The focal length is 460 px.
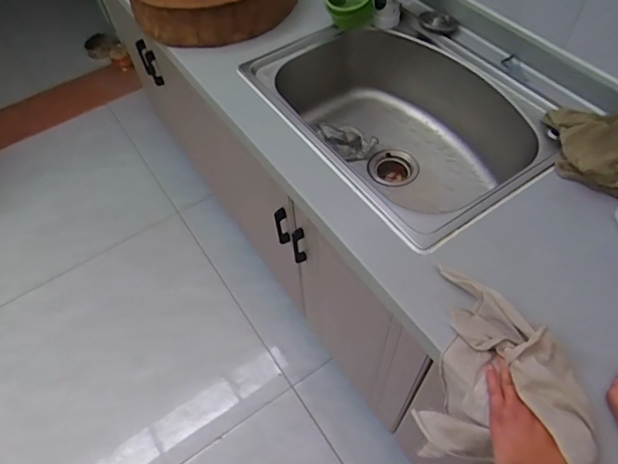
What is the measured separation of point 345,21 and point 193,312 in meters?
0.99

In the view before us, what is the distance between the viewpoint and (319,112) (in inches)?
44.31

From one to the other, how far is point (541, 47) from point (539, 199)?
0.32 m

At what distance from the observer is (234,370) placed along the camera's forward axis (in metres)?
1.38

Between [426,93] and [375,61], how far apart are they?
0.464 ft

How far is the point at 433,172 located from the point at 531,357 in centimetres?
54.2

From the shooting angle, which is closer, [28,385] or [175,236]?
[28,385]

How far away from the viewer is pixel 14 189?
1.76 metres

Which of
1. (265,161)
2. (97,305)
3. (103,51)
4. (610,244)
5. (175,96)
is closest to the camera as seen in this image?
(610,244)

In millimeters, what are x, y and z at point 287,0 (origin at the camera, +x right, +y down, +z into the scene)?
(-49, -520, 1027)

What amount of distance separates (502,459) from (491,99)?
0.69 metres

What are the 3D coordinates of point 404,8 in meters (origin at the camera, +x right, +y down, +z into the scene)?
(0.202, -0.472, 0.962)

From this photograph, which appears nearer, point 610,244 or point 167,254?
point 610,244

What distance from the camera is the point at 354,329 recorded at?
1028mm

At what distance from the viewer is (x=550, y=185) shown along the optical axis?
0.71m

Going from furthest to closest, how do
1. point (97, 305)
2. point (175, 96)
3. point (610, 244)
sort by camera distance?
point (97, 305) → point (175, 96) → point (610, 244)

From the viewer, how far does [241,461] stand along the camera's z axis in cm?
120.8

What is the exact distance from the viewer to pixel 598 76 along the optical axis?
0.80 meters

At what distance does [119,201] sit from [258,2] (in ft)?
3.65

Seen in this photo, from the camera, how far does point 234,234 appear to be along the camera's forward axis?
5.074 ft

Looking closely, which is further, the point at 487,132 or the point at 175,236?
the point at 175,236

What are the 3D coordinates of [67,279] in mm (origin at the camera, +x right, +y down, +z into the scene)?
(-828, 164, 1566)

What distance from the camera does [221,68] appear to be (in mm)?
911
